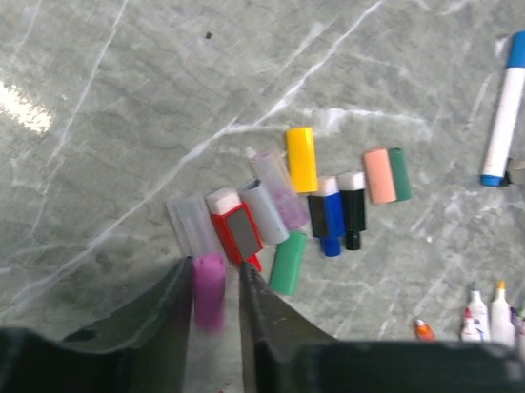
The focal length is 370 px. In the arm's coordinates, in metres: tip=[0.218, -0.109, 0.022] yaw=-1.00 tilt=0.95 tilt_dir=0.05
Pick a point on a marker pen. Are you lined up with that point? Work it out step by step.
Marker pen: at (231, 216)
Spot straight below the gripper: (214, 267)
Offset right in the image ~ 0.009 m
Offset up in the image ~ 0.021 m
Image right, in the arm's axes = (cos(yaw), sin(yaw)) = (cos(-1.00), sin(-1.00)) = (0.540, -0.841)
Image up, in the arm's axes = (-sin(yaw), cos(yaw)) = (0.841, 0.540)
Move = offset right * image right + offset up * image up = 0.009 * (0.540, -0.841) + 0.021 * (0.841, 0.540) = (0.023, 0.004) m
Target = tip + move = (0.218, -0.109) + (0.023, 0.004) = (0.241, -0.105) m
Distance to move = sqrt(0.023**2 + 0.004**2) = 0.023 m
Lined up (within 0.02 m)? 0.023 >= 0.02, so no
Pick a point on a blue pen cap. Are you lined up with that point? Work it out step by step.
Blue pen cap: at (521, 46)
Spot straight below the gripper: (214, 267)
Offset right in the image ~ 0.266 m
Offset up in the image ~ 0.142 m
Image right, in the arm's axes = (cos(yaw), sin(yaw)) = (cos(-1.00), sin(-1.00)) = (0.540, -0.841)
Image up, in the arm's axes = (-sin(yaw), cos(yaw)) = (0.841, 0.540)
Move = offset right * image right + offset up * image up = 0.266 * (0.540, -0.841) + 0.142 * (0.841, 0.540) = (0.263, -0.147) m
Target = tip + move = (0.218, -0.109) + (0.263, -0.147) = (0.481, -0.256) m
Distance to move = sqrt(0.263**2 + (-0.147)**2) = 0.301 m
Lined up (within 0.02 m)? 0.301 >= 0.02, so no
